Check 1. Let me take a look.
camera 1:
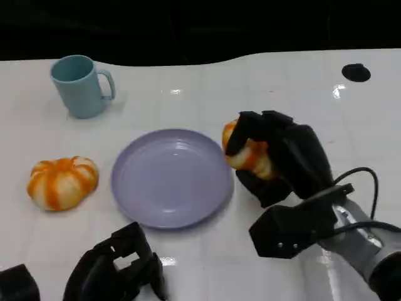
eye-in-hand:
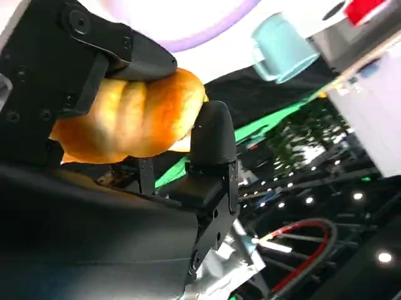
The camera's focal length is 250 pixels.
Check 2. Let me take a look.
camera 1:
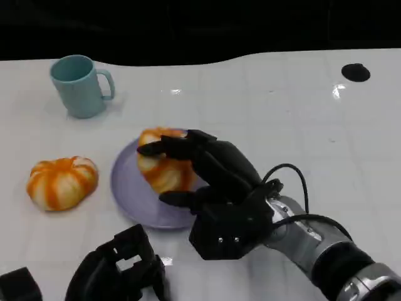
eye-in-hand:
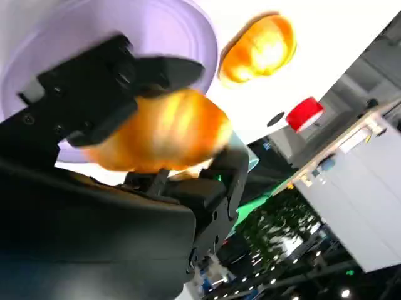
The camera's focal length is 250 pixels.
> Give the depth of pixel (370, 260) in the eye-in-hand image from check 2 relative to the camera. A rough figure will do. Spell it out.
Two hundred twenty-two centimetres.
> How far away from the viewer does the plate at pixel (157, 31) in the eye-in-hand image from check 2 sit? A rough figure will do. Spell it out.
Twenty centimetres.
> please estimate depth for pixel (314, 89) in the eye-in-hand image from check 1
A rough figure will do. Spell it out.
Ninety-eight centimetres.
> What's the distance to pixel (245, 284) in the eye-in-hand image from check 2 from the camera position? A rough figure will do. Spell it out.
Four hundred fifty-four centimetres.
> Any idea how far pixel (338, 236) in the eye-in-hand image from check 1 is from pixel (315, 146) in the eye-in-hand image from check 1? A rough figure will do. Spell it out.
One hundred forty-eight centimetres.
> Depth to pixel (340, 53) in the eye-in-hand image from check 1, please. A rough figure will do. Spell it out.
One hundred seventy-eight centimetres.
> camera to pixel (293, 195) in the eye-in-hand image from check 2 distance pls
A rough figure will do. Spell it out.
Three hundred ninety-five centimetres.
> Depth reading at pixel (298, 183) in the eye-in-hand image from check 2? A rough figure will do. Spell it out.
Two hundred fifty-six centimetres.
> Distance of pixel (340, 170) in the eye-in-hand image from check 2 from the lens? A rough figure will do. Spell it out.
Two hundred sixteen centimetres.
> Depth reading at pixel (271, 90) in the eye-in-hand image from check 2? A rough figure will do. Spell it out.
Forty-six centimetres.
